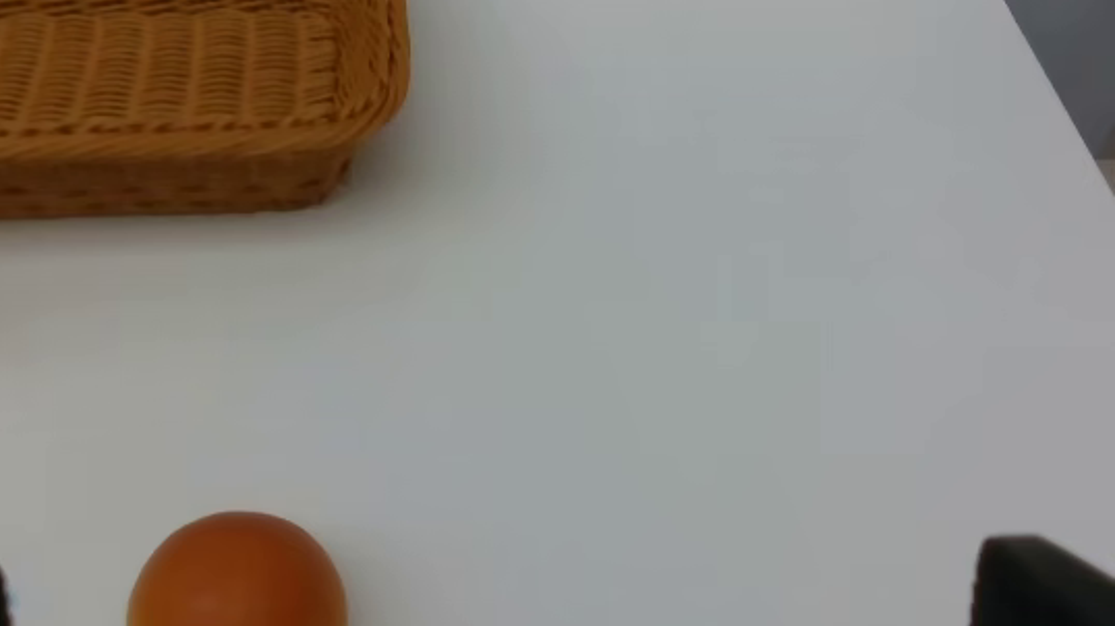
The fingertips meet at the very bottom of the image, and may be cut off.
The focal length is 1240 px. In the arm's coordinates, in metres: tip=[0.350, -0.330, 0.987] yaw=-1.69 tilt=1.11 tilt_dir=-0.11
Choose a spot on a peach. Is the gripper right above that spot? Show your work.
Peach: pixel (237, 620)
Spot straight below the gripper: below the picture
Error right in the picture ≈ -0.071 m
Error up in the picture ≈ 0.114 m
Picture right, in the arm's axes = (cos(yaw), sin(yaw)) = (cos(-1.69), sin(-1.69)) = (-0.119, -0.993)
Picture up, in the arm's axes = (-sin(yaw), cos(yaw)) = (0.993, -0.119)
Move = error right × picture right + error up × picture up = -0.071 × (-0.119, -0.993) + 0.114 × (0.993, -0.119) = (0.122, 0.057) m
Target = tip + move = (0.350, -0.330) + (0.122, 0.057) = (0.472, -0.273) m
Distance to move = √(0.122² + 0.057²) = 0.135 m
Lined up (within 0.02 m)? 0.135 ≥ 0.02, so no
